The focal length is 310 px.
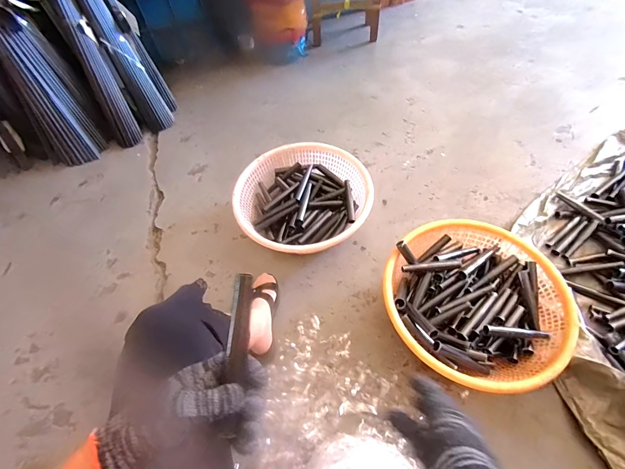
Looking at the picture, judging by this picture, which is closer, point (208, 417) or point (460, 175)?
point (208, 417)

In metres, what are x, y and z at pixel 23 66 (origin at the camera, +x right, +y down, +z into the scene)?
(-1.022, -0.595, 1.109)

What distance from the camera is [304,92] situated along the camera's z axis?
4.390 feet

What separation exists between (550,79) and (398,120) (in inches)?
27.69

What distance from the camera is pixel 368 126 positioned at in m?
1.24

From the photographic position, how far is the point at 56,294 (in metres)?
0.91

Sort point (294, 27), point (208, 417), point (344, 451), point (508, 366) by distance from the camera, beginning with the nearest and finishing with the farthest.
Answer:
point (208, 417) < point (344, 451) < point (508, 366) < point (294, 27)

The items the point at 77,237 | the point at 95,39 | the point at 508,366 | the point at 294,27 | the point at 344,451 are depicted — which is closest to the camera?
the point at 344,451

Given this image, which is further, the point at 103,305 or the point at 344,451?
the point at 103,305

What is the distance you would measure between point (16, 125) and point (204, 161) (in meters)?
0.70

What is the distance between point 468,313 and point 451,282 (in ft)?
0.26

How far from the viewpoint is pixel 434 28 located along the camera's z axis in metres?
1.59

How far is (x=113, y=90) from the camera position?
1.22 metres

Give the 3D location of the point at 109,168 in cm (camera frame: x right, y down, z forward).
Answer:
(-77.5, -25.2, 120.0)

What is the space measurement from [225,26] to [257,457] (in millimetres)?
1793

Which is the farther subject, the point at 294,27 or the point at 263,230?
the point at 294,27

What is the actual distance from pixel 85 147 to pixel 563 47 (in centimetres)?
211.1

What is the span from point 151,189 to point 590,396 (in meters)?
1.37

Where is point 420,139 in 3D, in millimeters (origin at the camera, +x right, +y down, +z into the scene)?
(407, -356, 1179)

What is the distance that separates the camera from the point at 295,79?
1.38 m

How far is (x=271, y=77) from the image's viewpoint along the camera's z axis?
1410mm

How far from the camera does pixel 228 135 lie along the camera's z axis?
123.4 cm

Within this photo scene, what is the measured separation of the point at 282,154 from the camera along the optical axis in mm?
1032
